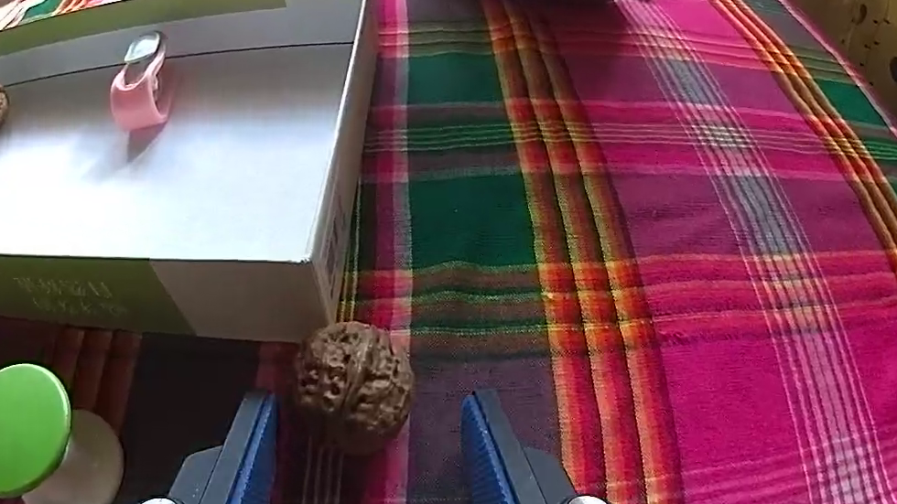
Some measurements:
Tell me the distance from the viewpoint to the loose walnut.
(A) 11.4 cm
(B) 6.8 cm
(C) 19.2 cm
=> (A)
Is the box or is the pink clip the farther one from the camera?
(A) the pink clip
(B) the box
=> (A)
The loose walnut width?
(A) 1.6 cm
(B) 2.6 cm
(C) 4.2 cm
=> (B)
